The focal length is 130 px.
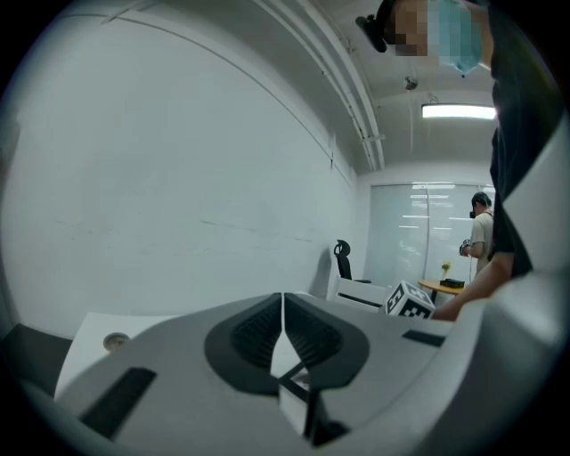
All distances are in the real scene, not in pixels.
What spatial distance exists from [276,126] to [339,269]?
5.203 ft

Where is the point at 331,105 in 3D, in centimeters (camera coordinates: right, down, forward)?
(81.9, -211.2, 177.4)

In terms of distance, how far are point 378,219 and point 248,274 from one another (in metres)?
2.542

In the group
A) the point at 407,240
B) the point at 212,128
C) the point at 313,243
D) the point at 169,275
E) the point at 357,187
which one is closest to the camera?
the point at 169,275

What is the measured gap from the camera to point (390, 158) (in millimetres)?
2194

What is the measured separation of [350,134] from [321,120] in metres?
1.521

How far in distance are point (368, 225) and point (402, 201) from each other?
31.74 inches

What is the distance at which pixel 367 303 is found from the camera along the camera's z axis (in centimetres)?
70.2

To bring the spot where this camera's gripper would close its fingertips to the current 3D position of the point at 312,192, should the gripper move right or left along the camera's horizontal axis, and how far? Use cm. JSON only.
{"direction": "right", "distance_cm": 26.7}

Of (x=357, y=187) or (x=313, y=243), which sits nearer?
(x=313, y=243)

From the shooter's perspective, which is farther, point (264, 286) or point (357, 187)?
point (357, 187)

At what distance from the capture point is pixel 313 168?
1.310 m

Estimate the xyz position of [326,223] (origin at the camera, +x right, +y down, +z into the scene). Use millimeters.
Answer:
(495, -50, 1537)

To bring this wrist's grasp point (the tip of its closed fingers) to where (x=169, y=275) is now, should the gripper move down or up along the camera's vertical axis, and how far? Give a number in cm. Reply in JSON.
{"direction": "down", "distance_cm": 16.4}

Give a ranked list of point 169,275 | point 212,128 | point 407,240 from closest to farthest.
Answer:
1. point 169,275
2. point 212,128
3. point 407,240

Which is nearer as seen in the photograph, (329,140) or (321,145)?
(321,145)

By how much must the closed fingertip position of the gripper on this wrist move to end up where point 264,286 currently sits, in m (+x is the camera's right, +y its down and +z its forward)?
(-0.149, 0.358, 0.773)

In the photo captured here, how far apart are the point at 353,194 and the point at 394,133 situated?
182.2 cm

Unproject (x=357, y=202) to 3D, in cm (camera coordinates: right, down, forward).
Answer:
(151.6, -51.4, 255.7)

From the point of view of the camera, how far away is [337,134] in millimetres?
1870

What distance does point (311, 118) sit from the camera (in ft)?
4.202

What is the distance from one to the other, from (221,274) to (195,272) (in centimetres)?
13.9

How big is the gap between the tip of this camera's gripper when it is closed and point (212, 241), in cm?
64.0

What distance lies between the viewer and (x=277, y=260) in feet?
3.185

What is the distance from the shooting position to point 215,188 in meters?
0.627

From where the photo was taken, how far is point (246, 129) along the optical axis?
2.368 ft

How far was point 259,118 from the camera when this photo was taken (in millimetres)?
787
